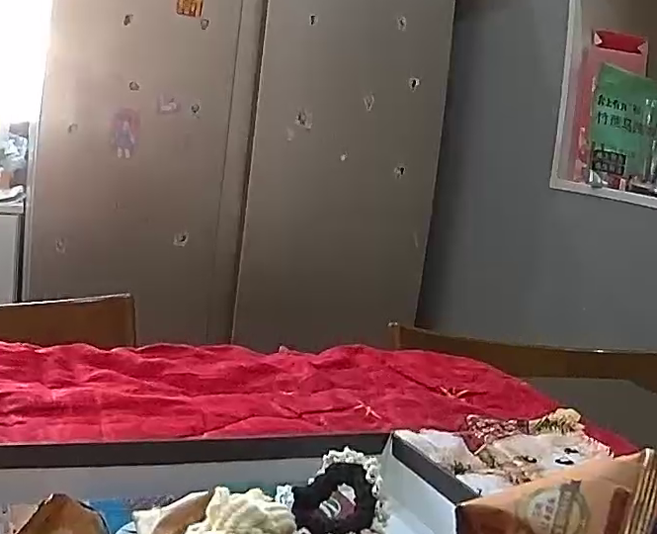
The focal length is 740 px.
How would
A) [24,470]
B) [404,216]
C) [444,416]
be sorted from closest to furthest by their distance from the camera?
[24,470] → [444,416] → [404,216]

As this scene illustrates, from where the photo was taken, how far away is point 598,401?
83.7 centimetres

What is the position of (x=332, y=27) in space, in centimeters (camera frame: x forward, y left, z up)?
(159.5, -2.0, 53.9)

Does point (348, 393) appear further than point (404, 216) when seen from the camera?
No

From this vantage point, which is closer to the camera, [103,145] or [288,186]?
[103,145]

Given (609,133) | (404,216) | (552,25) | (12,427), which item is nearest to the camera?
(12,427)

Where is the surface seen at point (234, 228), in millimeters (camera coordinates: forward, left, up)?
(1581, 200, 84)

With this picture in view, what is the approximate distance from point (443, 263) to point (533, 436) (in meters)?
1.194

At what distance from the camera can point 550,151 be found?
1.514m

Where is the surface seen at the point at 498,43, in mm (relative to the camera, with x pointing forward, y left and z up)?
(1678, -412, 541)

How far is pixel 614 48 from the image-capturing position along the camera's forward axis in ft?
4.653

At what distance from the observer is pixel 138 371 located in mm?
638

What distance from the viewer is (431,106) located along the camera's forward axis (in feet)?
5.684

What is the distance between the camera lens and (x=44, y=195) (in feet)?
4.625

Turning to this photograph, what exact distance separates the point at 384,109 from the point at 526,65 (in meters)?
0.344

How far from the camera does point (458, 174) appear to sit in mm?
1779

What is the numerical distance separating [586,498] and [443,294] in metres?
1.631

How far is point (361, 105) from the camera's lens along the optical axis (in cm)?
165.4

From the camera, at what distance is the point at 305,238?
164.8cm

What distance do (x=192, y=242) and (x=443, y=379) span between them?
912 millimetres

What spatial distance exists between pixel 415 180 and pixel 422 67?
0.272 metres

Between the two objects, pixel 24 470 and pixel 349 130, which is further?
pixel 349 130
